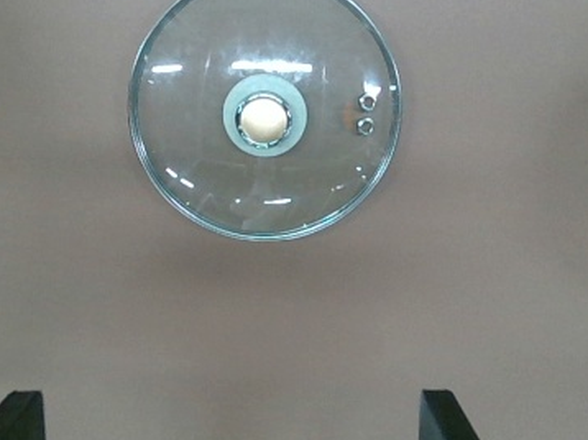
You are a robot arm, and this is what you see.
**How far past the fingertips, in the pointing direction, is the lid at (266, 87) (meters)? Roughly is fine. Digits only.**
0.37

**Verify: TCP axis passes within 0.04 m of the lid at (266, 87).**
No

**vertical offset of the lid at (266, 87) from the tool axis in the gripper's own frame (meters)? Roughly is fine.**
up 0.09

